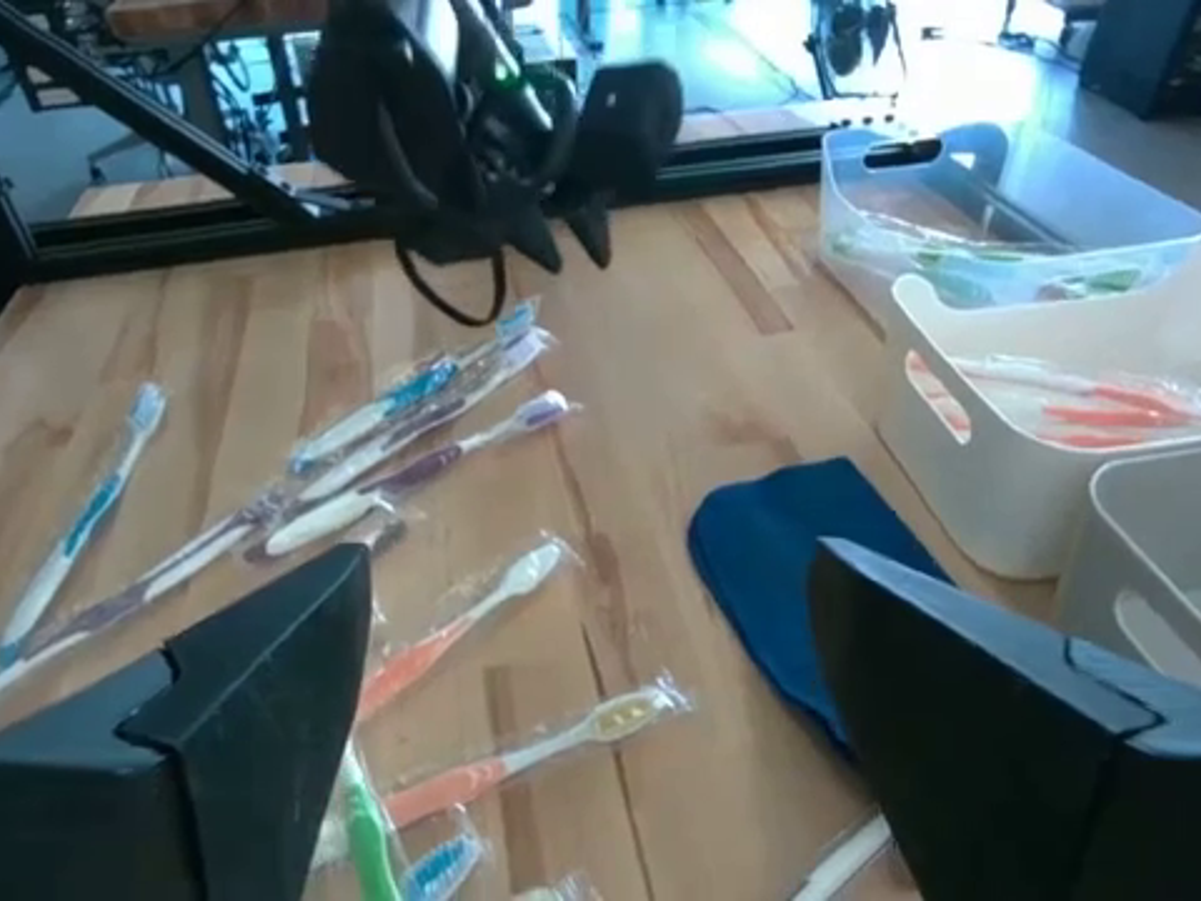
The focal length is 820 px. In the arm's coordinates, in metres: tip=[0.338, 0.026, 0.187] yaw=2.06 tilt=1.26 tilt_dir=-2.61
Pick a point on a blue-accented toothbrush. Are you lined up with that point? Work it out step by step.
Blue-accented toothbrush: pixel (148, 404)
Spot straight below the gripper: below the picture
Gap right in the picture ~ -0.258 m
Gap up in the picture ~ 0.313 m
Picture right, in the arm's axes = (cos(yaw), sin(yaw)) = (cos(2.06), sin(2.06)) = (-0.470, 0.883)
Picture up, in the arm's axes = (-sin(yaw), cos(yaw)) = (-0.883, -0.470)
Move = gap right * picture right + gap up * picture up = -0.258 * (-0.470, 0.883) + 0.313 * (-0.883, -0.470) = (-0.155, -0.375) m
Goal = tip + move = (0.338, 0.026) + (-0.155, -0.375) = (0.183, -0.349) m
Length of the move = sqrt((-0.155)**2 + (-0.375)**2) = 0.406 m
Lined up (within 0.02 m)? 0.406 >= 0.02, so no
